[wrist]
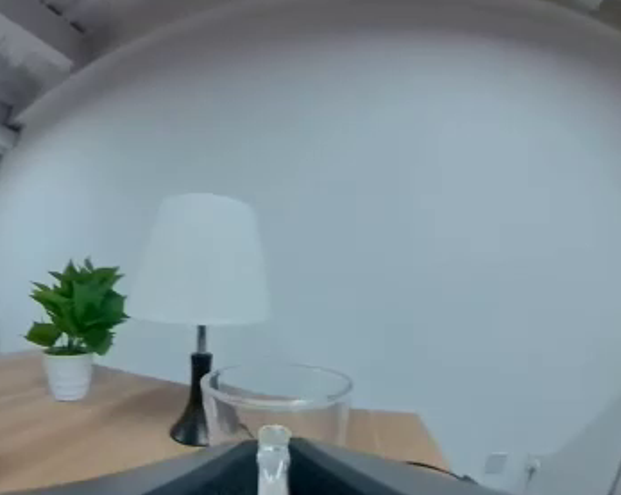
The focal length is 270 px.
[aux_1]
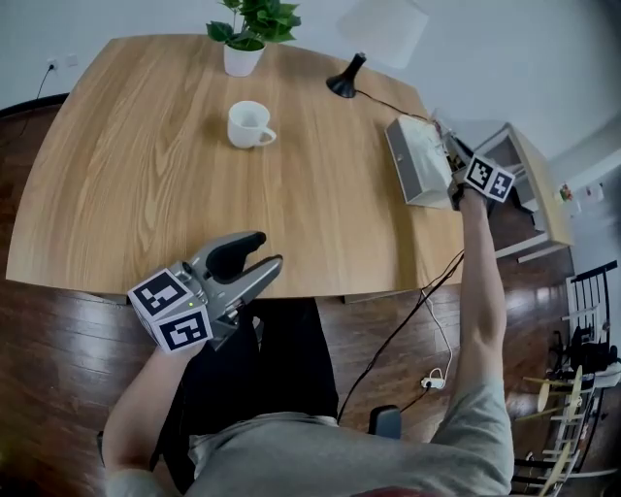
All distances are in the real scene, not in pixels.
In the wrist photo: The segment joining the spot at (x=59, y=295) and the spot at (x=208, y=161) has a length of 33.8 in.
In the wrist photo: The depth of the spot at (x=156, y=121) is 46.9 in.
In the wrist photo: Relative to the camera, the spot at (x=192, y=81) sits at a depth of 47.6 in.
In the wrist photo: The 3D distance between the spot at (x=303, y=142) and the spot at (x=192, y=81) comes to 27.7 in.
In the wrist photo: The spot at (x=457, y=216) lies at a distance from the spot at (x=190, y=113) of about 47.3 in.
